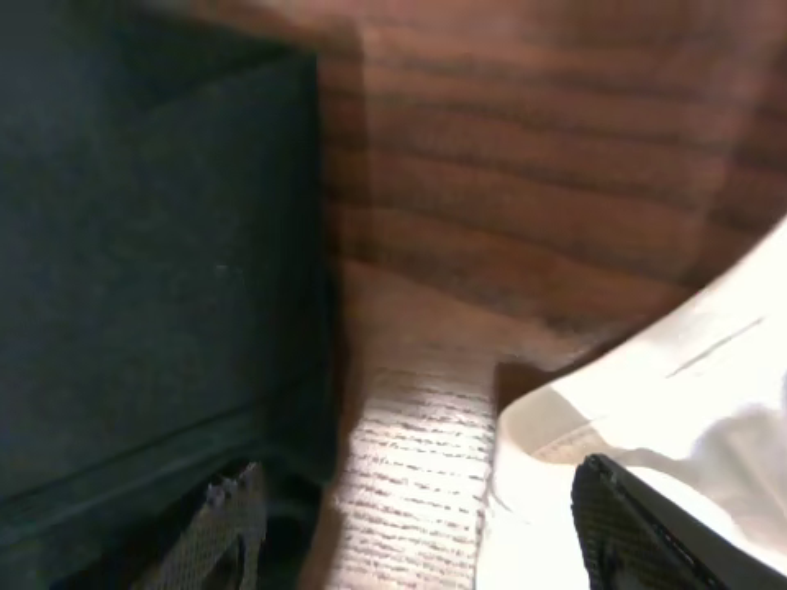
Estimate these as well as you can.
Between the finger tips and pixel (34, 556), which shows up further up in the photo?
In the photo, the finger tips appear further up.
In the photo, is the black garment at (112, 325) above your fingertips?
Yes.
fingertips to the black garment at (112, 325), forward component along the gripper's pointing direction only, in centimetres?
5.1 cm or so.
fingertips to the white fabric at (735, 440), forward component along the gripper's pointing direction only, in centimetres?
1.2 cm or so.
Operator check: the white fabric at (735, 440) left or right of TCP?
Confirmed: right.
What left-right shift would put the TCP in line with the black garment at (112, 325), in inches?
Around 3.2 in left.
